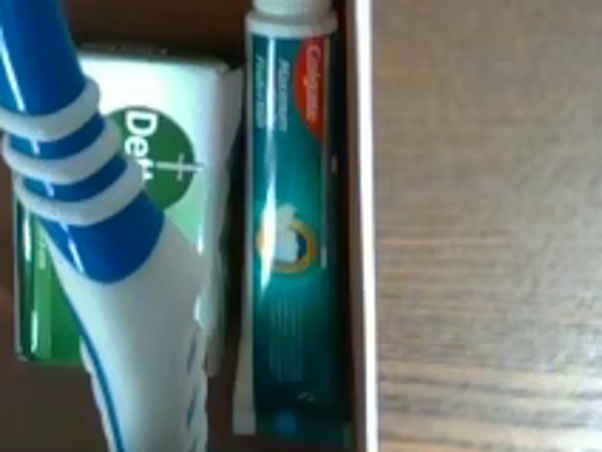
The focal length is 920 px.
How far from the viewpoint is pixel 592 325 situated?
0.27 m

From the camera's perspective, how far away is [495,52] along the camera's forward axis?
23.7cm

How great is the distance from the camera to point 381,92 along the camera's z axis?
0.24 metres

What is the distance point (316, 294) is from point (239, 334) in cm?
3.0

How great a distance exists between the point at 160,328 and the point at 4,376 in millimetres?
215

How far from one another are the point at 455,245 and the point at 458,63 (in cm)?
5.0

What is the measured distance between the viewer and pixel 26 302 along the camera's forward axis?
0.24 metres

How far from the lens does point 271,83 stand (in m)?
0.22

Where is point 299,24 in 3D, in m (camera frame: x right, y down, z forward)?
(-0.001, -0.046, 0.212)

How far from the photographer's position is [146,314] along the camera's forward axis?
0.08 metres

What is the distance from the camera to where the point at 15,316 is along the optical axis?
0.884 feet

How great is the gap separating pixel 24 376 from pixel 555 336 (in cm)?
15.4

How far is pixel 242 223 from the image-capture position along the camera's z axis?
9.55 inches

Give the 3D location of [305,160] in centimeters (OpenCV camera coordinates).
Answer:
(0.0, -1.6, 22.6)

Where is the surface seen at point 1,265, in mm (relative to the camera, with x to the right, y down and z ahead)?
(-88, 12, 262)

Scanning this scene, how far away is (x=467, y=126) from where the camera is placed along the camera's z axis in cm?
24.5
